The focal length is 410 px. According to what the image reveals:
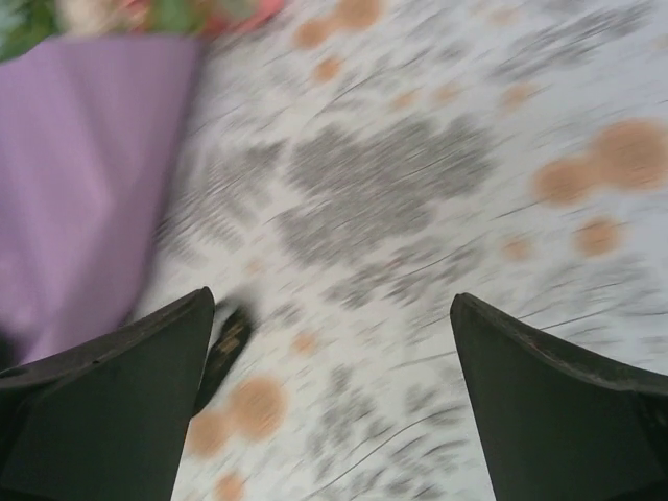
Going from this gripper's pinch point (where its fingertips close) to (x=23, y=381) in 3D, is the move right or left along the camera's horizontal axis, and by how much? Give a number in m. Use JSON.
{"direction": "left", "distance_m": 0.051}

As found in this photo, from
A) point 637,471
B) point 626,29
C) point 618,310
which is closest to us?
point 637,471

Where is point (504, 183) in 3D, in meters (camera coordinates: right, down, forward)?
(0.107, -0.042, 0.259)

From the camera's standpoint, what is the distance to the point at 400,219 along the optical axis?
0.893ft

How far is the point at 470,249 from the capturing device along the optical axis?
256 millimetres

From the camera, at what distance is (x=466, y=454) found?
0.758ft

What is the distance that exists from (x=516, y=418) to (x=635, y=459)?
3.8 centimetres

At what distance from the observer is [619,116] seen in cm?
24.9

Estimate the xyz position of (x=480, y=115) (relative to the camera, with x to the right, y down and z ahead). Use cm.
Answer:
(9.7, -8.9, 27.3)

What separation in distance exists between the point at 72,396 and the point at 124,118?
255 millimetres

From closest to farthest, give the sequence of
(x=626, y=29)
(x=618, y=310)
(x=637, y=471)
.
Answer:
(x=637, y=471), (x=618, y=310), (x=626, y=29)

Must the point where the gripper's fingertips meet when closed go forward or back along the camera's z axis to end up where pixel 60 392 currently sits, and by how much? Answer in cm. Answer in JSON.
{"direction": "back", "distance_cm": 8.1}

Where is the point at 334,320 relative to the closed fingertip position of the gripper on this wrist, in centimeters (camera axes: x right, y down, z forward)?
(0.1, 2.8, 12.0)

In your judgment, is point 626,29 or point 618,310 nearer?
point 618,310

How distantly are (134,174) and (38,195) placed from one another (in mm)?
59

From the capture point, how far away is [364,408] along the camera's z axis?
0.825 ft

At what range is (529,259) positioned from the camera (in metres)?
0.245

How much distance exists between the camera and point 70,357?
8.6cm

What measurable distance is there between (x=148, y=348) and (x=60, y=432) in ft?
0.105

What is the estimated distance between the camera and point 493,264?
0.250 m

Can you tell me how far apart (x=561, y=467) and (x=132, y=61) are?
1.067 feet

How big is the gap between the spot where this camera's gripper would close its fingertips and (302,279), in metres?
0.134

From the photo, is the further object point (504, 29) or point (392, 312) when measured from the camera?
point (504, 29)

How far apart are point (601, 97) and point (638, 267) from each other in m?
0.109

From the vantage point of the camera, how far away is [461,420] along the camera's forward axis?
0.773 ft

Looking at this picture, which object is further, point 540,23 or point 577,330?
point 540,23

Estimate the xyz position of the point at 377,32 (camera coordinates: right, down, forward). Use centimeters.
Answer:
(3.1, -16.4, 30.9)
